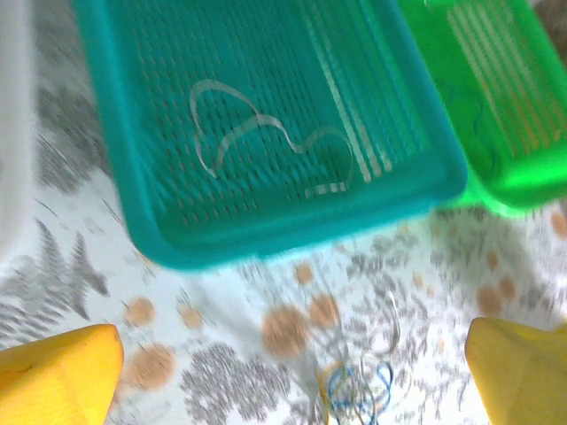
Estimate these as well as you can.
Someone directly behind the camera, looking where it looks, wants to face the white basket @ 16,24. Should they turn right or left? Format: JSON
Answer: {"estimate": "left"}
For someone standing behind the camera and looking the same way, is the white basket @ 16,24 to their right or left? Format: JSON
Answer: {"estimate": "left"}
